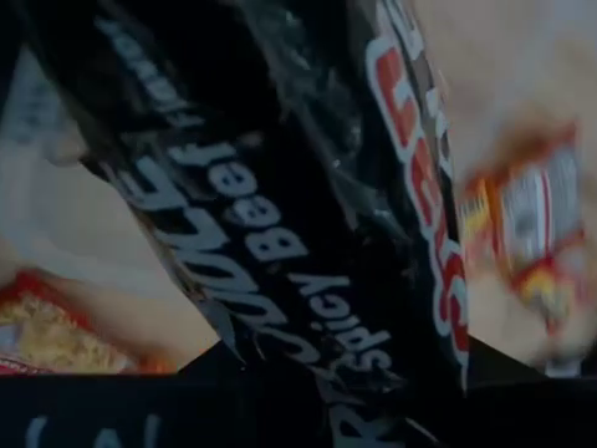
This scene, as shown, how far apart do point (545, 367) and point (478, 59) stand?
54.6cm

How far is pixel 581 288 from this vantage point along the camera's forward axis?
1.855 ft

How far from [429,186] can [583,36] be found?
45.8cm

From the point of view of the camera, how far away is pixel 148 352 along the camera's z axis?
37.1 centimetres

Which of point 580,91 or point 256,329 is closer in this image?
point 256,329

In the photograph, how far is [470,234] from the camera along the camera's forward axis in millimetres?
442

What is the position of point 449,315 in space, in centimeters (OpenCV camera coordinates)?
(2.4, 1.4, 6.3)

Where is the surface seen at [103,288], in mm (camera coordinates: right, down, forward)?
(-160, 53, 328)

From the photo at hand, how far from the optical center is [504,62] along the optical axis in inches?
14.57

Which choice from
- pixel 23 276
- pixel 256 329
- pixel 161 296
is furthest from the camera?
pixel 161 296

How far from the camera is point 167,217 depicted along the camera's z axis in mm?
53

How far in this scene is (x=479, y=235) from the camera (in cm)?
44.3

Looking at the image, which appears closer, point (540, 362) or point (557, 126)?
point (557, 126)

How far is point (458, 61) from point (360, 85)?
357 mm

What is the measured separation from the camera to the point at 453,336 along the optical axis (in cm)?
6.4

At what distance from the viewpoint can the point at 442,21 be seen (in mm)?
331

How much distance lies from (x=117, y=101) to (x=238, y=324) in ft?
0.12
